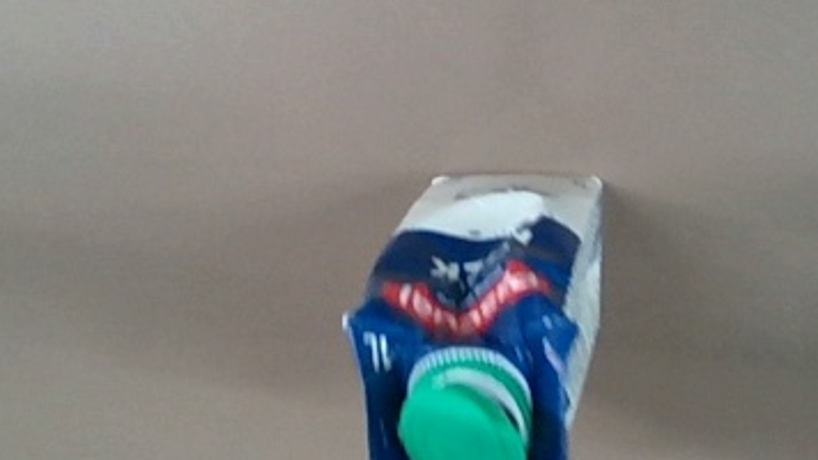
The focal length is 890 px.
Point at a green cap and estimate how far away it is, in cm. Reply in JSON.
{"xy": [469, 410], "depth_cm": 20.3}
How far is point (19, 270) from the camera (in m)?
0.46
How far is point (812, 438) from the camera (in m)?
0.40
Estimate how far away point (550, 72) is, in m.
0.39
